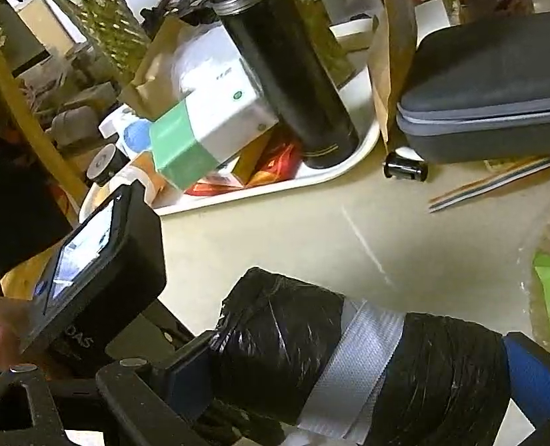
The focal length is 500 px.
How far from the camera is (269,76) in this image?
0.43 meters

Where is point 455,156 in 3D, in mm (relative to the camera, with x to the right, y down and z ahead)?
(143, -54, 379)

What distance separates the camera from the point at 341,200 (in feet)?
1.52

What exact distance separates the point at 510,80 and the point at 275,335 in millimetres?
305

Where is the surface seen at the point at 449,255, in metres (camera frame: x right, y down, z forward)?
(0.134, 0.026, 0.369)

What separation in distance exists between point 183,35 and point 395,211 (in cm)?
43.5

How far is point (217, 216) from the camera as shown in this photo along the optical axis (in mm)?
540

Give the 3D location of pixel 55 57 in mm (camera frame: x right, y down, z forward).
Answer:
(-609, -435, 1214)

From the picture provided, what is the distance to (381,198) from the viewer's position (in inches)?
17.40

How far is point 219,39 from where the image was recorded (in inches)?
24.46

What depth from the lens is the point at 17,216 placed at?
804mm

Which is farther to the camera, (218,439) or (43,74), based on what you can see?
(43,74)

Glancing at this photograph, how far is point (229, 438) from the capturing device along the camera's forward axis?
0.27 metres

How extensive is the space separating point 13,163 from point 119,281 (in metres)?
0.76

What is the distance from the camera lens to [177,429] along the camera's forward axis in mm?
74

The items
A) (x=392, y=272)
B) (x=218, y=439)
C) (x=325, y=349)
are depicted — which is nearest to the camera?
(x=325, y=349)

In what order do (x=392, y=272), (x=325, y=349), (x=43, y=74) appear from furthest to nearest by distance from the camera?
(x=43, y=74) → (x=392, y=272) → (x=325, y=349)

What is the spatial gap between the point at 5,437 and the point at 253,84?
45.8cm

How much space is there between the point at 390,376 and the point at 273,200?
15.55 inches

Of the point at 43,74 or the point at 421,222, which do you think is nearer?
the point at 421,222

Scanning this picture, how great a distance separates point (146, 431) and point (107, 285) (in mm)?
142

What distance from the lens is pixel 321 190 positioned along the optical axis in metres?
0.49

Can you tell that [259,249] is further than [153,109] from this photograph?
No
